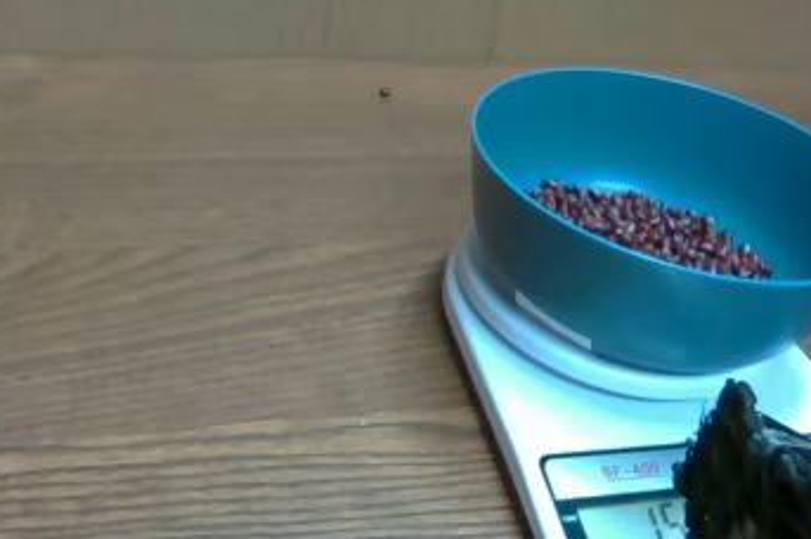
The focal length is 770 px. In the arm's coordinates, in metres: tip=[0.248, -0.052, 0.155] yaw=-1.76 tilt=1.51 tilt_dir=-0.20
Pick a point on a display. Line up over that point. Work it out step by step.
Display: at (637, 528)
Spot straight below the gripper: below the picture
Error right in the picture ~ 0.118 m
Error up in the picture ~ 0.101 m
Picture right, in the arm's axes = (cos(yaw), sin(yaw)) = (cos(-1.76), sin(-1.76)) = (-0.188, -0.982)
Picture up, in the arm's axes = (-sin(yaw), cos(yaw)) = (0.982, -0.188)
Move = error right * picture right + error up * picture up = 0.118 * (-0.188, -0.982) + 0.101 * (0.982, -0.188) = (0.077, -0.135) m
Target = tip + move = (0.248, -0.052) + (0.077, -0.135) = (0.325, -0.187) m
Length of the move = sqrt(0.077**2 + (-0.135)**2) = 0.155 m
Lined up before moving (within 0.02 m)? 0.155 >= 0.02, so no
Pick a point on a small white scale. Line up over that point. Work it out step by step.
Small white scale: at (594, 419)
Spot straight below the gripper: below the picture
Error right in the picture ~ 0.113 m
Error up in the picture ~ 0.143 m
Picture right, in the arm's axes = (cos(yaw), sin(yaw)) = (cos(-1.76), sin(-1.76)) = (-0.188, -0.982)
Picture up, in the arm's axes = (-sin(yaw), cos(yaw)) = (0.982, -0.188)
Move = error right * picture right + error up * picture up = 0.113 * (-0.188, -0.982) + 0.143 * (0.982, -0.188) = (0.119, -0.138) m
Target = tip + move = (0.248, -0.052) + (0.119, -0.138) = (0.367, -0.190) m
Length of the move = sqrt(0.119**2 + (-0.138)**2) = 0.182 m
Lined up before moving (within 0.02 m)? 0.182 >= 0.02, so no
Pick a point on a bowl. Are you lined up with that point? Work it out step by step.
Bowl: at (615, 131)
Spot straight below the gripper: below the picture
Error right in the picture ~ 0.147 m
Error up in the picture ~ 0.284 m
Picture right, in the arm's axes = (cos(yaw), sin(yaw)) = (cos(-1.76), sin(-1.76)) = (-0.188, -0.982)
Picture up, in the arm's axes = (-sin(yaw), cos(yaw)) = (0.982, -0.188)
Move = error right * picture right + error up * picture up = 0.147 * (-0.188, -0.982) + 0.284 * (0.982, -0.188) = (0.251, -0.198) m
Target = tip + move = (0.248, -0.052) + (0.251, -0.198) = (0.499, -0.250) m
Length of the move = sqrt(0.251**2 + (-0.198)**2) = 0.320 m
Lined up (within 0.02 m)? 0.320 >= 0.02, so no
